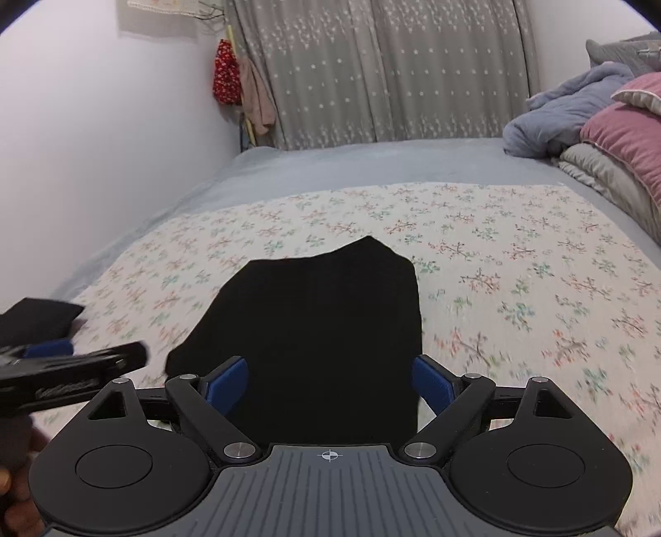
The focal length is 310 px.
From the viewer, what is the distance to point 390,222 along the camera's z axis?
1.915 feet

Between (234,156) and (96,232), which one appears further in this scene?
(234,156)

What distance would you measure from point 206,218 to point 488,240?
2.476 feet

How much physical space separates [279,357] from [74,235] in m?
1.436

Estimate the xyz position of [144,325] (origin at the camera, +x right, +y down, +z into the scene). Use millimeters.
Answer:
(-320, 65, 453)

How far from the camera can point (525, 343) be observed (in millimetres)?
285

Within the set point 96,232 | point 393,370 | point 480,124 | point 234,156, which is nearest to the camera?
point 393,370

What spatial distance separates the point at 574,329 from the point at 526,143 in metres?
0.808

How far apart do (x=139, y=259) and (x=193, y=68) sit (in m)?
1.915

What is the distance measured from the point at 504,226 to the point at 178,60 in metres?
2.306

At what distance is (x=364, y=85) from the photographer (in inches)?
74.21

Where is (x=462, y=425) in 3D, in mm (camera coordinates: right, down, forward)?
(32, 34, 66)

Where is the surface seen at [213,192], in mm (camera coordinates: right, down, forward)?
(-476, -378, 1131)

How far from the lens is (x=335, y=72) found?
6.231ft

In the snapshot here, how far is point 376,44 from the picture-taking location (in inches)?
66.12

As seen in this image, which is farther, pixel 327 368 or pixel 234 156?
pixel 234 156

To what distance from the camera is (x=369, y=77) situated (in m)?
1.829

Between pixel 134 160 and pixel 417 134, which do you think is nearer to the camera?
pixel 134 160

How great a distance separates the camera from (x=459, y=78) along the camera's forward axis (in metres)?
1.723

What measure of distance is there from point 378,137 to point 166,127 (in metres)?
1.491

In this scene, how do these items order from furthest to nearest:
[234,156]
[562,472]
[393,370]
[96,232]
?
[234,156], [96,232], [393,370], [562,472]

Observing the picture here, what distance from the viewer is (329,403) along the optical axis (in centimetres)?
27.5

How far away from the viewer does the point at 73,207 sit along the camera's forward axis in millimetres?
1060
